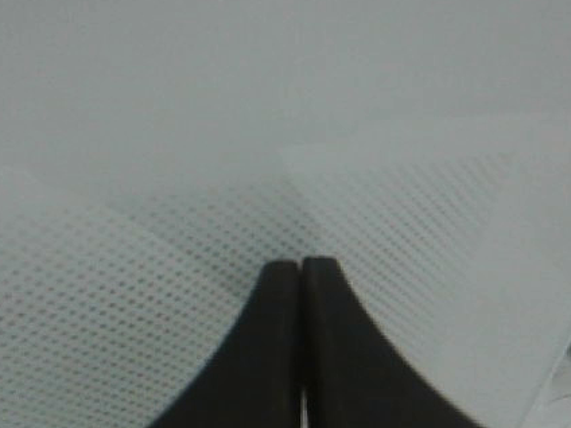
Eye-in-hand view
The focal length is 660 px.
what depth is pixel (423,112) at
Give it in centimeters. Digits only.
12.0
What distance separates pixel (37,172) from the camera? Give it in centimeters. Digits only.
10.0
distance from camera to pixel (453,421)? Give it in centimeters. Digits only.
7.2
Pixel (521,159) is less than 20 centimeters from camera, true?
yes
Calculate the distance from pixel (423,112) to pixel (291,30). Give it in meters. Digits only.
0.033
